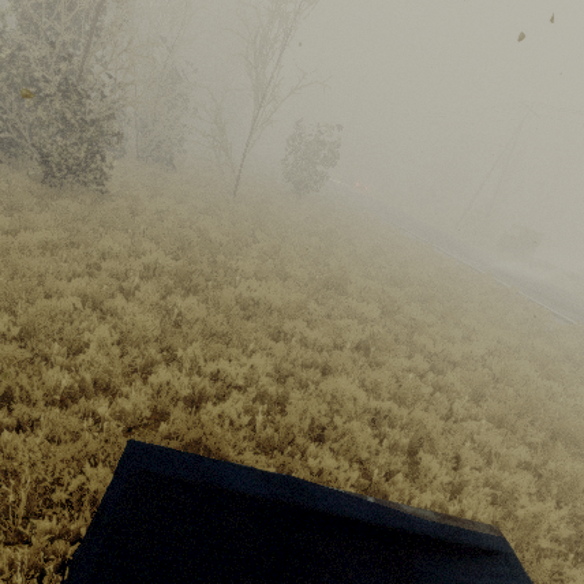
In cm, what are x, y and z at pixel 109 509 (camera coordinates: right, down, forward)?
(-103, 123, 227)

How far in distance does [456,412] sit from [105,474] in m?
6.33

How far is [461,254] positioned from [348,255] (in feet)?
43.3

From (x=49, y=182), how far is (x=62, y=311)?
8.18 m

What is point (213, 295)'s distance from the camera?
8370mm

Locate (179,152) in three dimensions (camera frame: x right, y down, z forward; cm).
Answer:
(-710, -855, 2775)

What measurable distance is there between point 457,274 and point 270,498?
1749 centimetres

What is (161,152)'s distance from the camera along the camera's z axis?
23071 mm

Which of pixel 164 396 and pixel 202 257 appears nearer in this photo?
pixel 164 396

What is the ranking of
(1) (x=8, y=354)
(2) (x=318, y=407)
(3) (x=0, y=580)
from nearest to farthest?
(3) (x=0, y=580)
(1) (x=8, y=354)
(2) (x=318, y=407)

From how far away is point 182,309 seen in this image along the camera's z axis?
24.8 ft

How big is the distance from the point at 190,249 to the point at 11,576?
911 cm

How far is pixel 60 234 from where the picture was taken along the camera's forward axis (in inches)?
350

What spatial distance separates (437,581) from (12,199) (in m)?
11.9

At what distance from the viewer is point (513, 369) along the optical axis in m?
9.55

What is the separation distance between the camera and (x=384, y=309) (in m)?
11.7

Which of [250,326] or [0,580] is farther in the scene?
[250,326]

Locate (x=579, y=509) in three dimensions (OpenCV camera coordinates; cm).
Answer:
(389, 299, 599)

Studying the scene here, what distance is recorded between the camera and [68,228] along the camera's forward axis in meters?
9.93

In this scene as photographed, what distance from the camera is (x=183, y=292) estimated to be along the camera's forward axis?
8960 millimetres

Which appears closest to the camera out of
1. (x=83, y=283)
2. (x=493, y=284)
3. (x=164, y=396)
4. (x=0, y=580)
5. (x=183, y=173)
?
(x=0, y=580)
